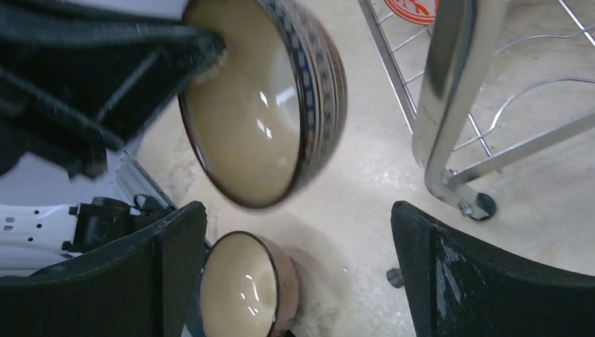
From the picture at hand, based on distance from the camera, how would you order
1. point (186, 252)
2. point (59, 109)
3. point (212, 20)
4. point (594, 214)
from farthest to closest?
point (594, 214) → point (212, 20) → point (59, 109) → point (186, 252)

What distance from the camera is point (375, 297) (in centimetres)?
31.7

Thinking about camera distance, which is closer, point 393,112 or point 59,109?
point 59,109

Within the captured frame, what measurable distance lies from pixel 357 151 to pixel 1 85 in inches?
11.61

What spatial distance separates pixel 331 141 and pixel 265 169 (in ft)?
0.167

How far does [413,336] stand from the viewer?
0.940ft

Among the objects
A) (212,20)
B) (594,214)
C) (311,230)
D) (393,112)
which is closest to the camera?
(212,20)

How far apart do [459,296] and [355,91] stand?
325 mm

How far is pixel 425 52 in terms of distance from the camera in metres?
0.338

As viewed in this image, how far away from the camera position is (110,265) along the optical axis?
0.260 feet

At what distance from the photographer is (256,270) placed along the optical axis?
15.47 inches

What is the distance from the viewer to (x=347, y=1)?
1.394 feet

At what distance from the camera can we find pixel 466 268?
8.2 cm

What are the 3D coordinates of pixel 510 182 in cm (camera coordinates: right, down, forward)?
(17.0, 1.1, 26.4)

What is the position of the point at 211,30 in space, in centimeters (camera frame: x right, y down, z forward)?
(-4.7, -7.5, 18.4)

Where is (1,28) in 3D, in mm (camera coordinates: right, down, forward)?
(-115, -55, 132)

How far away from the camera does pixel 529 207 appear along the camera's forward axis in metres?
0.252

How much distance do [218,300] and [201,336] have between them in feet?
0.349

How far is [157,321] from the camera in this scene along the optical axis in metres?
0.100

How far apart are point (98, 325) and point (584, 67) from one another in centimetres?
33.2

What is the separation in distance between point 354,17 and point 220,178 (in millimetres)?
309

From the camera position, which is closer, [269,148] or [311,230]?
[269,148]
